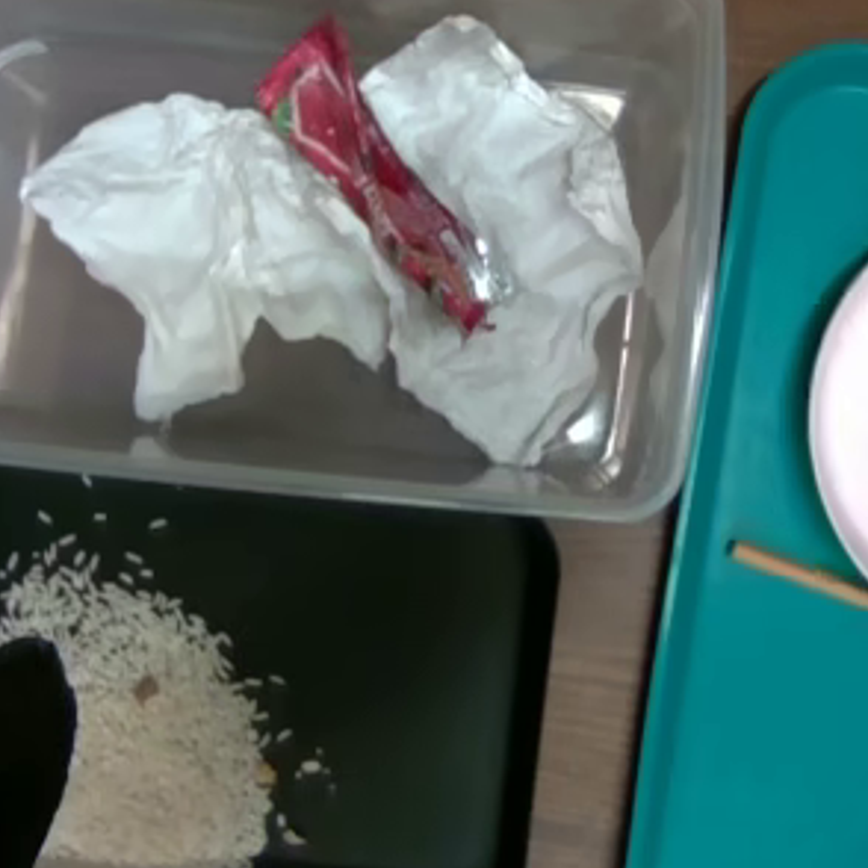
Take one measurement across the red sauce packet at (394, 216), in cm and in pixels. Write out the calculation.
Actual span ~ 12.7 cm
Edges: (289, 51), (468, 332)
Apparent span = sqrt((468 - 289)**2 + (332 - 51)**2) = 333 px
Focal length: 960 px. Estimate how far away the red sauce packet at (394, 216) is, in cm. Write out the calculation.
Depth = focal length * actual span / apparent span = 960 * 12.7 / 333 = 36.6 cm
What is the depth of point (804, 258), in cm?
40.9
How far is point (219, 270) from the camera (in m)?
0.379
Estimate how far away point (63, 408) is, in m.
0.395
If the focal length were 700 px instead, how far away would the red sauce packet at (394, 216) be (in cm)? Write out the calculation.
Depth = focal length * actual span / apparent span = 700 * 12.7 / 333 = 26.7 cm
